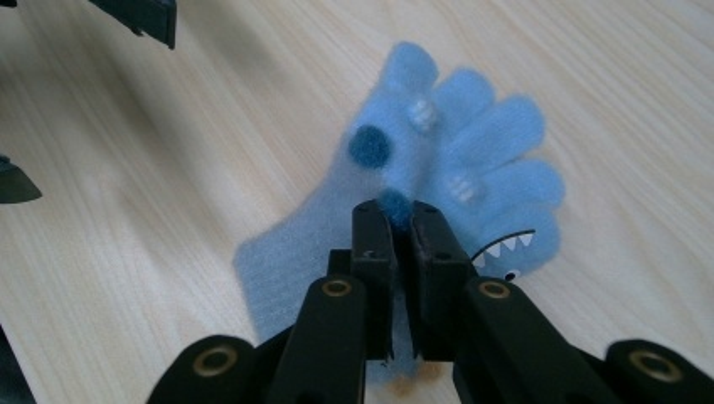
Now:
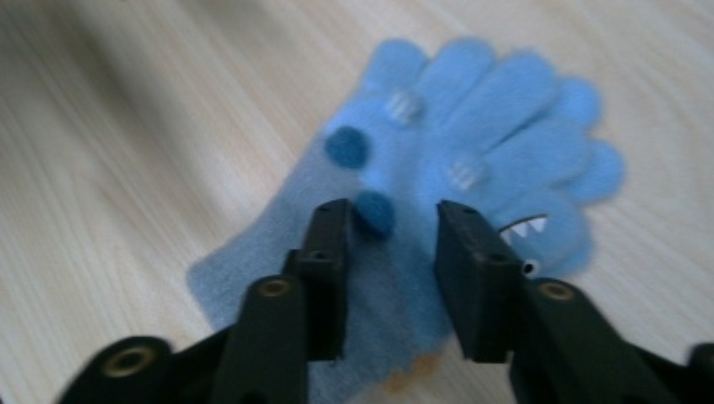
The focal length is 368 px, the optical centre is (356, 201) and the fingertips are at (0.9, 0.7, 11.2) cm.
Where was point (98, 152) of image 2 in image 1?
[124, 165]
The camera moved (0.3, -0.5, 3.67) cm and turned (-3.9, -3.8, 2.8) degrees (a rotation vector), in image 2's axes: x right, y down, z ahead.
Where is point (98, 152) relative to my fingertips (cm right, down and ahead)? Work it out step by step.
Match in image 1: (124, 165)
Lens distortion: small
With the camera's turn undone = (124, 165) rotated by (3.9, 3.8, -2.8) degrees = (153, 152)
Parallax in x = 153 - 98 = 55 px
Pixels from centre = 153 - 356 = -203 px
Depth = (focal length * move right - pixels from centre * move ahead) / parallax = (368 * 0.3 - (-203) * 3.67) / 55 = (110.4 - (-745.01)) / 55 = 855.41 / 55 = 15.6 cm
Right of the camera = (x - centre x) * depth / focal length = (98 - 356) * 15.6 / 368 = -10.9 cm
Down from the camera = (y - centre y) * depth / focal length = (152 - 201) * 15.6 / 368 = -2.1 cm
From the fingertips = (right, down, depth) - fingertips = (-10.9, -2.1, 15.6) - (0.9, 0.7, 11.2) = (-11.8, -2.8, 4.4) cm
Between the fingers? no
